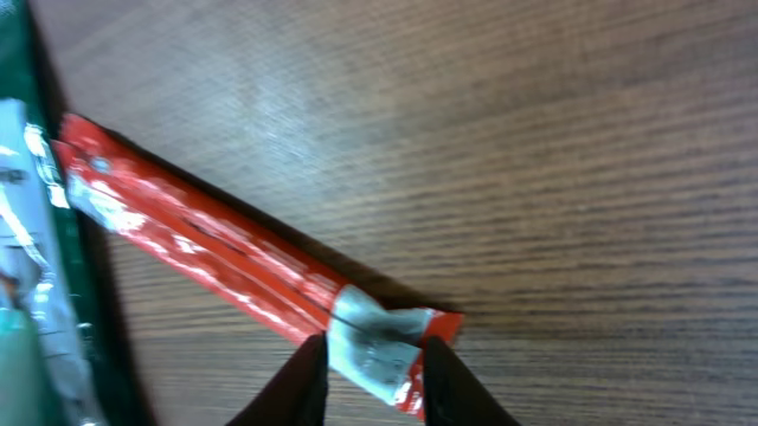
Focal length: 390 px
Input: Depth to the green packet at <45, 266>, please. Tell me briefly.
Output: 5.5 in.
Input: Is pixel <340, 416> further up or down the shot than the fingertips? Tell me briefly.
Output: Pixel <340, 416> is further down in the shot.
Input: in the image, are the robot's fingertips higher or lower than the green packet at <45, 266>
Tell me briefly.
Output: The robot's fingertips are lower in the image.
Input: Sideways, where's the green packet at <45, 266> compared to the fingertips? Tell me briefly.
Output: 4.8 in left to line up with the green packet at <45, 266>.
